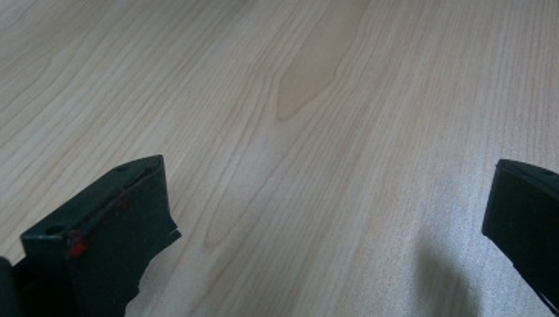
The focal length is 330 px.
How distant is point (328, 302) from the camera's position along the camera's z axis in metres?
0.104

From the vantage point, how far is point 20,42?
0.631ft

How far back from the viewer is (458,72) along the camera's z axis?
0.147 m

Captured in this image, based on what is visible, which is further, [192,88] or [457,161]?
[192,88]

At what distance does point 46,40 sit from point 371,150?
0.616 feet

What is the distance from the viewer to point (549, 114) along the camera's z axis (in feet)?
0.427

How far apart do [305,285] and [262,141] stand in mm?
59

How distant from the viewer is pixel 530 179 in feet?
0.236

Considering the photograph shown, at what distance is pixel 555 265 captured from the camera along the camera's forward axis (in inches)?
2.62

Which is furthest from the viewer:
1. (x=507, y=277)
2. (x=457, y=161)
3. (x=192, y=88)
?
(x=192, y=88)

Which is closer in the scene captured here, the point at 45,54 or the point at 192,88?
the point at 192,88

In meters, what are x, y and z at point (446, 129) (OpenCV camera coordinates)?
(0.068, -0.012, 0.132)

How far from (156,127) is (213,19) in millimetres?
75

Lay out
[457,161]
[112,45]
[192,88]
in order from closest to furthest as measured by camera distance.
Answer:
[457,161]
[192,88]
[112,45]

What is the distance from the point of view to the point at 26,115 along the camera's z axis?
16.1 centimetres

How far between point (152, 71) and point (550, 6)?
205 millimetres

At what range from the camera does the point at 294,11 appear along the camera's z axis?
0.594 ft

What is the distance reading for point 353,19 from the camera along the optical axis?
17.3cm

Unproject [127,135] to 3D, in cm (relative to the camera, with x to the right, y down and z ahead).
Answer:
(-6.6, -1.0, 14.8)

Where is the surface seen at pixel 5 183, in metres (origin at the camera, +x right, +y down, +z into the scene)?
(-0.113, 0.010, 0.142)

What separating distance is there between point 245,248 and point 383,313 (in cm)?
4.9

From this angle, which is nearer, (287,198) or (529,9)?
(287,198)

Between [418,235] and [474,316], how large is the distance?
1.11 inches
